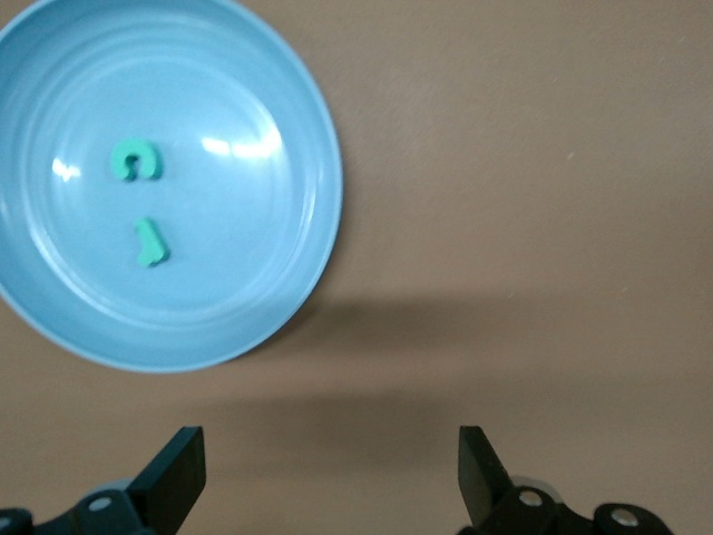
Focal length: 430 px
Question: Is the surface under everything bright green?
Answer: No, it's brown.

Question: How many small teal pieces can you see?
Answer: There are two small teal pieces.

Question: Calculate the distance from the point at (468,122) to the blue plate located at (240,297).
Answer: 16.0 cm.

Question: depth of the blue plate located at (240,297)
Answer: 24.3 cm.

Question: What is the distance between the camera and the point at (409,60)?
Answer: 23.4 cm.

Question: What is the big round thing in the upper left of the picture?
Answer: A blue plate.

